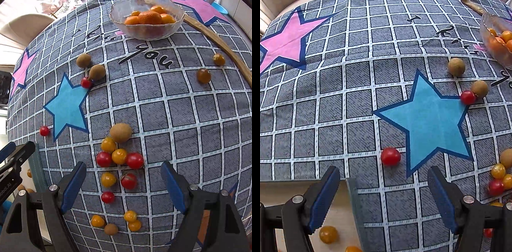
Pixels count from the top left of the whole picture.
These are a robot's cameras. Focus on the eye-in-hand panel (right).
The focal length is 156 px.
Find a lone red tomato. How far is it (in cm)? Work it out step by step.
Location: (390, 156)
Opposite edges: (380, 156), (401, 156)
Span in the image = 401 - 380 = 21 px
Physical span ≈ 2.2 cm
Depth = focal length · physical span / span in the image = 156 · 2.2 / 21 = 16.3 cm
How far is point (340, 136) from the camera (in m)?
0.19
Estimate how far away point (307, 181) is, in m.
0.14
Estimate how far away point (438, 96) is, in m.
0.19
